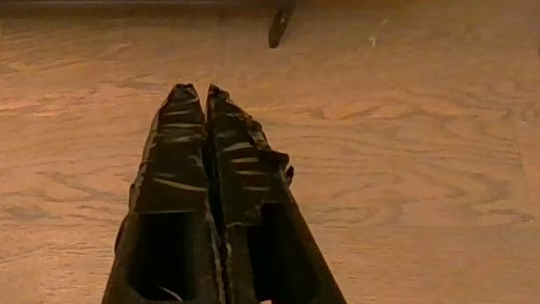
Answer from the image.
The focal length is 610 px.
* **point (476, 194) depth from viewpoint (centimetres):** 76.7
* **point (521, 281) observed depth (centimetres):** 74.2
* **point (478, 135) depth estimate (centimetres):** 79.5
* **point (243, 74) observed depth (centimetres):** 76.0
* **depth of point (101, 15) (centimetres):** 74.9
